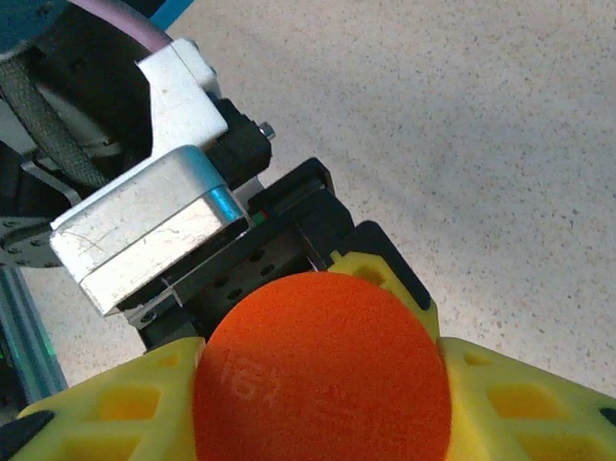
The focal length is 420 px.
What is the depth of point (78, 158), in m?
0.16
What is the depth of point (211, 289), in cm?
15.6
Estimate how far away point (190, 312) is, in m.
0.16
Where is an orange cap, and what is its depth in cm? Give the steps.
Pixel: (319, 369)
Edge pixels: (199, 366), (443, 366)
Size in pixels = 443 - 199 = 244 px
Physical size ~ 4.4 cm
Distance from the camera = focal length * physical size / size in pixels = 420 * 4.4 / 244 = 7.6 cm
